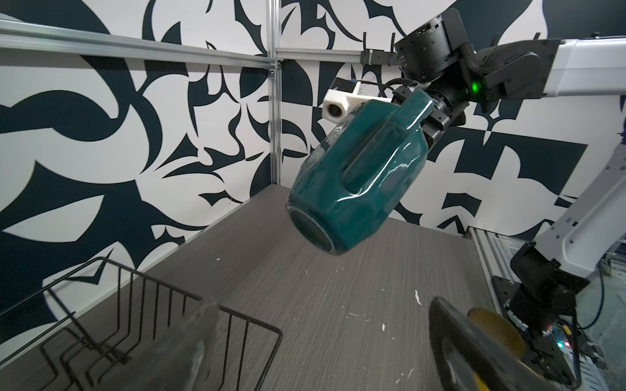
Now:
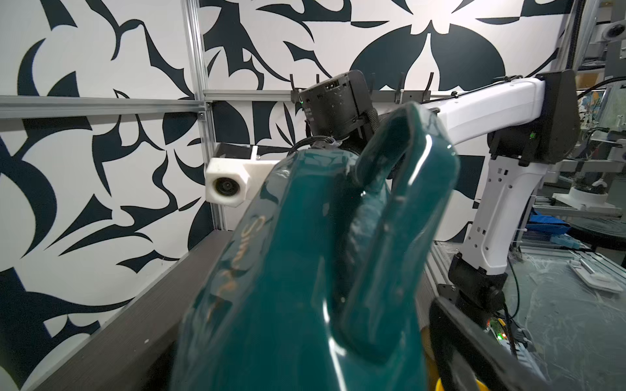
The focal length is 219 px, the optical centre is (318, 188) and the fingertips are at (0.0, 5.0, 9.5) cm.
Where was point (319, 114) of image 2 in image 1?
[411, 59]
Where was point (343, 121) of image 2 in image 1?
[434, 62]
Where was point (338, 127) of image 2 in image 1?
[429, 68]
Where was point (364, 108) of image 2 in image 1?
[458, 44]
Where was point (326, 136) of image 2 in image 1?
[413, 79]
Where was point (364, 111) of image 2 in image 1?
[458, 47]
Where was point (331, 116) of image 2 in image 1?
[422, 58]
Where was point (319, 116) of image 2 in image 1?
[411, 61]
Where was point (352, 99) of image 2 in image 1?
[445, 38]
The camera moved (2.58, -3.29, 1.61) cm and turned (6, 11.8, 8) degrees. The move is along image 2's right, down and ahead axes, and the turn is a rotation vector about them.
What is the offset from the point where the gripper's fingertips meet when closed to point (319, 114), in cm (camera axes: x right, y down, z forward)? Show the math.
In image 1: (411, 59)
Lens distortion: small, but non-square pixels can throw off triangulation
Estimated depth ≈ 21.8 cm
Right of the camera ≈ 0.1 cm
Down from the camera ≈ -6.9 cm
From the fingertips = (right, down, depth) − fingertips = (0.1, -6.9, 21.8) − (0.0, 5.0, 9.5) = (0.1, -11.9, 12.3) cm
Between the fingers? no
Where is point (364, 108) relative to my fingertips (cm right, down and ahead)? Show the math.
In image 1: (458, 44)
Lens distortion: small, but non-square pixels can throw off triangulation
Estimated depth ≈ 22.3 cm
Right of the camera ≈ 4.6 cm
Down from the camera ≈ -7.7 cm
From the fingertips = (right, down, depth) − fingertips = (4.6, -7.7, 22.3) − (0.0, 5.0, 9.5) = (4.6, -12.7, 12.8) cm
Between the fingers? no
